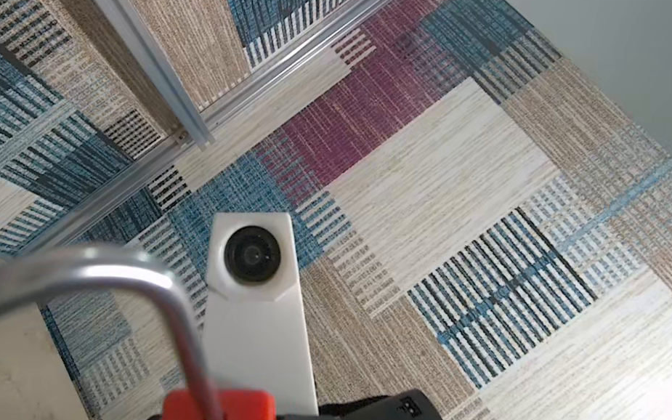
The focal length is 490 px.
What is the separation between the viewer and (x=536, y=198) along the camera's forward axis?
81.9cm

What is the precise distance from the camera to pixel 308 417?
16.8cm

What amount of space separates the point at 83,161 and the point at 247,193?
274 mm

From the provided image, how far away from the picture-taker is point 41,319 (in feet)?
2.358

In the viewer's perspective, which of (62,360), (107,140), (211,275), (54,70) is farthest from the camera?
(62,360)

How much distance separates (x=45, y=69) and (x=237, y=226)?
494 millimetres

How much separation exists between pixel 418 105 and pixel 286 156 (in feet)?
0.778

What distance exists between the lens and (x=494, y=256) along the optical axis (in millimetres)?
802

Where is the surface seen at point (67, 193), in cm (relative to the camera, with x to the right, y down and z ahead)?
(-45.2, -2.5, 75.2)

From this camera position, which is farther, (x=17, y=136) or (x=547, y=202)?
(x=547, y=202)

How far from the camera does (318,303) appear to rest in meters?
0.791

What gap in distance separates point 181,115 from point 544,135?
1.874ft

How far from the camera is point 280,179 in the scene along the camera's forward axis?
835mm

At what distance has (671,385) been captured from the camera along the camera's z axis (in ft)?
2.519

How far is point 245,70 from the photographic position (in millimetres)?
820

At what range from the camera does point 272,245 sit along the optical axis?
0.193 meters

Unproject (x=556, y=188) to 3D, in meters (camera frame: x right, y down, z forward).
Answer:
(0.327, -0.033, 0.822)

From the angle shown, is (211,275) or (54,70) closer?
(211,275)

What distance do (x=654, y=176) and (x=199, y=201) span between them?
708 mm

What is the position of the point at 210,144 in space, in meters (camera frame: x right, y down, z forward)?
(-0.233, -0.112, 0.851)

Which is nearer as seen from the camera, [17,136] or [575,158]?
[17,136]

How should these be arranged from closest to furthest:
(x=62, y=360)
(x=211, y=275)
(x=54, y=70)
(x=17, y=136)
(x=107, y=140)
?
1. (x=211, y=275)
2. (x=54, y=70)
3. (x=17, y=136)
4. (x=107, y=140)
5. (x=62, y=360)

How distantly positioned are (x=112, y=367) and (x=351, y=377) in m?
0.393
